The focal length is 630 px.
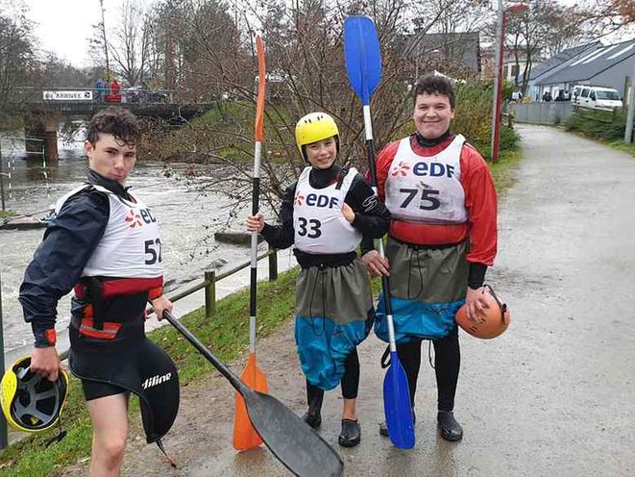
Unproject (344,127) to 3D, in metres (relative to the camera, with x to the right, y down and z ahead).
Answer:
(0.29, -1.21, 6.98)

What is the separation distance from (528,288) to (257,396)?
4207mm

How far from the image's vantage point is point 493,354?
4.74 meters

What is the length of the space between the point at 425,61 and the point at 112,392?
229 inches

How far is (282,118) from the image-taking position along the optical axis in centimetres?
729

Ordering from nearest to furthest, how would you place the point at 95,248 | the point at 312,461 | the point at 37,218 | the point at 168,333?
the point at 95,248 → the point at 312,461 → the point at 168,333 → the point at 37,218

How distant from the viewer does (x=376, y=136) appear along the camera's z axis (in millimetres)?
7392

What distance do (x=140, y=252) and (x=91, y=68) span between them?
187 feet

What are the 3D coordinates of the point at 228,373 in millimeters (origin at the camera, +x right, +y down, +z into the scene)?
(-421, 634, 2947)

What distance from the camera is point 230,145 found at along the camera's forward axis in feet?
24.0

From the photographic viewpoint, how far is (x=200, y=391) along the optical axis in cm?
433

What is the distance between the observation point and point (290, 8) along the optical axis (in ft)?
23.0

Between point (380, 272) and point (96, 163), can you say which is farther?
point (380, 272)

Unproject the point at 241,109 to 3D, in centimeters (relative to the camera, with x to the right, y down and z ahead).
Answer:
(-92, -156, 756)

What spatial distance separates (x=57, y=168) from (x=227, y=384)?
29.4 metres

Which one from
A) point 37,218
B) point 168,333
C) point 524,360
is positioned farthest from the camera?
point 37,218

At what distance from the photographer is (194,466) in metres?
3.24

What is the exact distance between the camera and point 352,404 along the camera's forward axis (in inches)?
133

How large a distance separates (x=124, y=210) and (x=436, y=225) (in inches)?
58.7

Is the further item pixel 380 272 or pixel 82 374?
pixel 380 272

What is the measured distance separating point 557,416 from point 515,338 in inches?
52.9

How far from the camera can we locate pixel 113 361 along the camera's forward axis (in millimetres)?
2468

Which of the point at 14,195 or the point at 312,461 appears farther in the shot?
the point at 14,195
